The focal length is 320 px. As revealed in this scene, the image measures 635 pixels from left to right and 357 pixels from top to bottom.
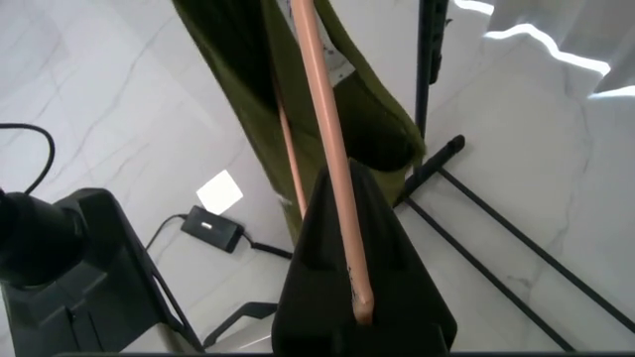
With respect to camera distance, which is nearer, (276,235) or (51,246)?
(51,246)

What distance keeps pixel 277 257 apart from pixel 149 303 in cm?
72.3

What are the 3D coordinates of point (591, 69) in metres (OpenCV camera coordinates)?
(0.905, -0.359, 1.043)

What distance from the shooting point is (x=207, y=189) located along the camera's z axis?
1221mm

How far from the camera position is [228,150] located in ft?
4.198

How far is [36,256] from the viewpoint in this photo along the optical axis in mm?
333

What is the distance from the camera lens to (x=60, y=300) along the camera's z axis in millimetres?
350

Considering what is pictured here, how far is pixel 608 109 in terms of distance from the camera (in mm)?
991

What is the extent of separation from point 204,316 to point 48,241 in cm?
78.4

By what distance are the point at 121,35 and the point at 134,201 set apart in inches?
43.40

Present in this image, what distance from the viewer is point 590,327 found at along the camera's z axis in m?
0.781

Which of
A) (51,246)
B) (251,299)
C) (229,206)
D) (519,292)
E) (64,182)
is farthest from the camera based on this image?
(64,182)

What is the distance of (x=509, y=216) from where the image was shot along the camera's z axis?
93.0 cm

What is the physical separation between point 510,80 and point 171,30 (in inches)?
64.37

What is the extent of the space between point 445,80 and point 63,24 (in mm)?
2275

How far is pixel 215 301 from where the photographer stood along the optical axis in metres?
1.035

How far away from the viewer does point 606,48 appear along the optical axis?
98.0 centimetres

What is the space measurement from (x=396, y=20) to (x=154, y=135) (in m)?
1.158

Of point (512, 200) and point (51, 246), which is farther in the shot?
point (512, 200)

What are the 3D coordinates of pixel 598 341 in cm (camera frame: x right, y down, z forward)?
(68.1, 39.2, 76.7)

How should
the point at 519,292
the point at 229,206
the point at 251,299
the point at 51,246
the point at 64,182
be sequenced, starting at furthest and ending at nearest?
the point at 64,182, the point at 229,206, the point at 251,299, the point at 519,292, the point at 51,246

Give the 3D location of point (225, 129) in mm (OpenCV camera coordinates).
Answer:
(-373, -206, 1328)

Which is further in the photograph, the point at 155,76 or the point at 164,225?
the point at 155,76
